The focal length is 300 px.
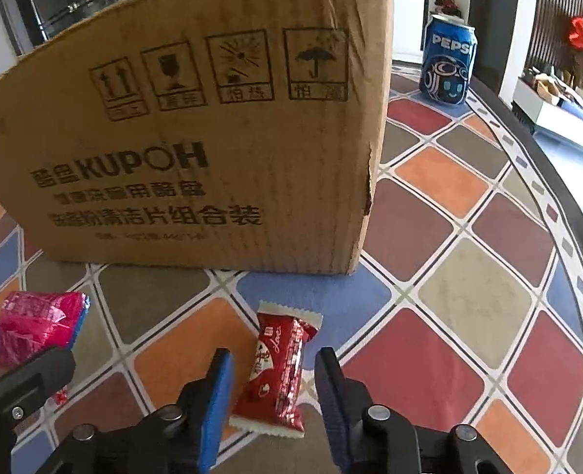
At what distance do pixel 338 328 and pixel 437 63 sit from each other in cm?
32.0

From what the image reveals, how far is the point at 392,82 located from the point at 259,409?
0.410 m

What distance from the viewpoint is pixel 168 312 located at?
16.2cm

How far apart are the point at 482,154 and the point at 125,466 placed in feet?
1.113

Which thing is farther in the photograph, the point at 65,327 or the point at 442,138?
the point at 442,138

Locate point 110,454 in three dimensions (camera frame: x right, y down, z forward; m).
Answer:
(-0.047, 0.055, 0.051)

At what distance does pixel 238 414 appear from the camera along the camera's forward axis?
0.118 m

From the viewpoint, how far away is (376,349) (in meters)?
0.143

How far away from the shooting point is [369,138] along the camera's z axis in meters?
0.095

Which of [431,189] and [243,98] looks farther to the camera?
[431,189]

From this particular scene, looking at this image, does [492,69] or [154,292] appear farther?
[492,69]

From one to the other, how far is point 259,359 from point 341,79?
0.114 m

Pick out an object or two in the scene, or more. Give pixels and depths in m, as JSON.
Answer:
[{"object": "blue Pepsi can", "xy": [447, 67], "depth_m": 0.273}, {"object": "patterned tablecloth", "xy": [464, 291], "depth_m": 0.160}, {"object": "box", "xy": [192, 135], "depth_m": 0.098}, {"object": "red snack bar", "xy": [277, 378], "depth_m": 0.119}]

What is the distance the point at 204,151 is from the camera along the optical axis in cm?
10.4

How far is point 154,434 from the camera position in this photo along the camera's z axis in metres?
0.058

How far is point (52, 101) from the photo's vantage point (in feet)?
0.264

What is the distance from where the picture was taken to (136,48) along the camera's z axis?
0.230ft

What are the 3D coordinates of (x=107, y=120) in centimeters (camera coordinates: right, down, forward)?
(-6.7, -4.6, 9.1)
